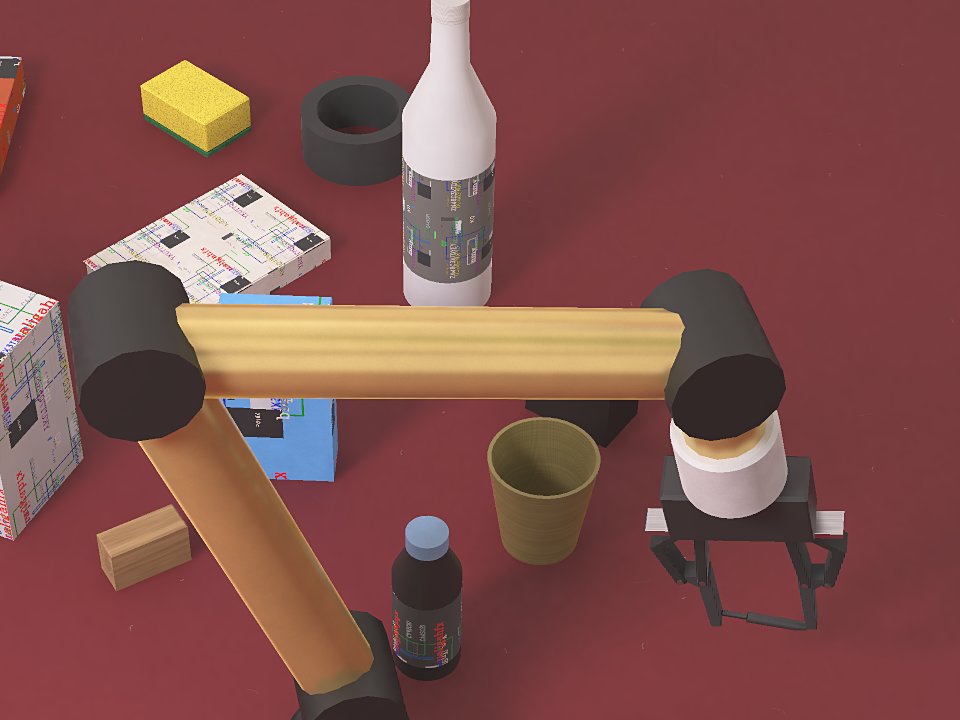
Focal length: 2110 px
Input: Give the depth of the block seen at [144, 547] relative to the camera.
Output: I'd say 5 ft.
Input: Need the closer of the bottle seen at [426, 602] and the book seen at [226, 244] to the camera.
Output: That would be the bottle.
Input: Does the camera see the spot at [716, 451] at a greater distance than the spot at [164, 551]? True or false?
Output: false
